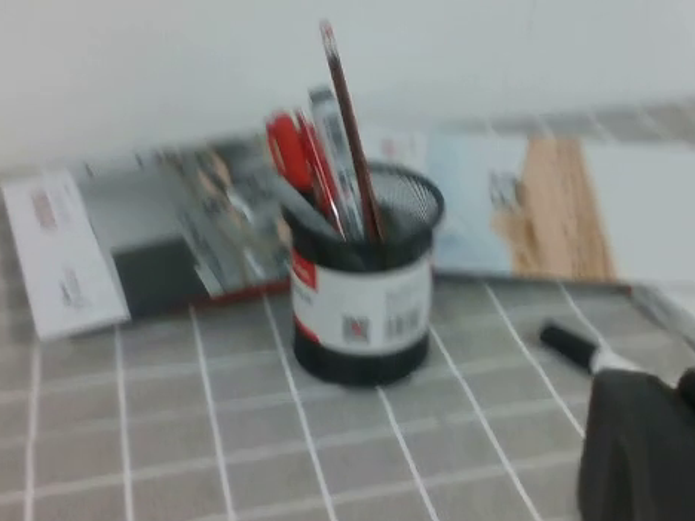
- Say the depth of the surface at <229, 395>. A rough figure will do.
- roughly 20 in
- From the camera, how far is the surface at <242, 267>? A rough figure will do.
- roughly 23 in
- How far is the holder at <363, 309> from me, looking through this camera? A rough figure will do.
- roughly 19 in
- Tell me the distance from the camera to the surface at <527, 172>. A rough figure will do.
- roughly 27 in
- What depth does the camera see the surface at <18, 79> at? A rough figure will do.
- roughly 28 in
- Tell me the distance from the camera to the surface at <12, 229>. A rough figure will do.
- roughly 25 in
